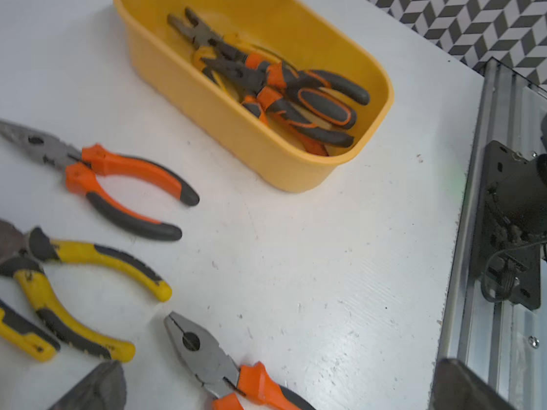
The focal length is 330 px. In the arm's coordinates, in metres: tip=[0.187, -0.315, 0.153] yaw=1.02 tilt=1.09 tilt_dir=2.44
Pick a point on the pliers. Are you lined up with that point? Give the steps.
Pliers: at (223, 369)
Going straight down, the gripper lands at: (205, 397)
Offset right in the image ≈ 0.008 m
Offset up in the image ≈ 0.013 m
Image right, in the arm's axes = (cos(yaw), sin(yaw)) = (cos(1.02), sin(1.02)) = (0.523, 0.852)
Image up, in the arm's axes = (-sin(yaw), cos(yaw)) = (-0.852, 0.523)
Move = offset right × image right + offset up × image up = 0.008 × (0.523, 0.852) + 0.013 × (-0.852, 0.523) = (-0.007, 0.014) m
Goal = tip + move = (0.187, -0.315) + (-0.007, 0.014) = (0.180, -0.301) m
Distance to move = √((-0.007)² + 0.014²) = 0.016 m
Lined up (within 0.02 m)? 0.016 < 0.02, so yes
